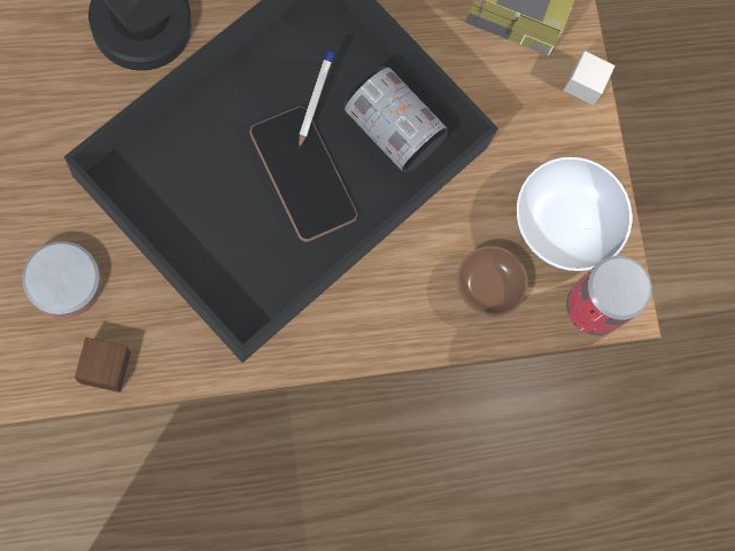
The estimated depth of the phone at 303,175 from the camera is 1.51m.
Of the two, the bowl at 573,214 and point 680,94, the farther is point 680,94.
In this image, the depth of the can at 395,118 is roughly 1.47m.
Of point 699,225 and point 116,51, the one sitting further away is point 699,225.
The range from the camera to point 567,341 is 1.50m.
From where the picture was taken, point 558,486 is about 2.22m away.
The distance from the can at 395,118 to the bowl at 573,214 is 0.25m.
